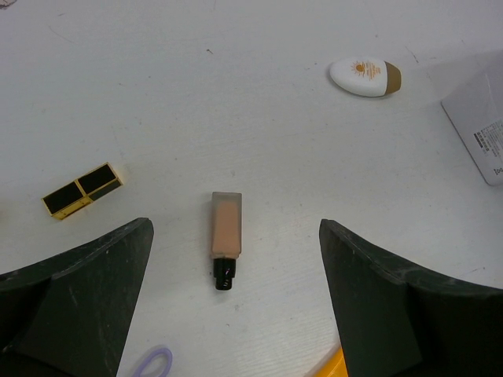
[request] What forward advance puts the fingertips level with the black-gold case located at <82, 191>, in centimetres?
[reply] 11.7 centimetres
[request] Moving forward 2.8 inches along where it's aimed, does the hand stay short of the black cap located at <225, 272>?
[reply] no
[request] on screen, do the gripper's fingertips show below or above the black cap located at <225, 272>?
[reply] above
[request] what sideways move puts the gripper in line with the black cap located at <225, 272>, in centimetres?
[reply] 1.6 centimetres left
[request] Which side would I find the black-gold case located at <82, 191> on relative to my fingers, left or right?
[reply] left
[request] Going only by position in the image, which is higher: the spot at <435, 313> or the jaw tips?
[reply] the jaw tips
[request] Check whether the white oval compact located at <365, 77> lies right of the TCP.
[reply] yes
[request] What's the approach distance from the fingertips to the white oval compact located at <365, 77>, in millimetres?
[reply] 305 millimetres
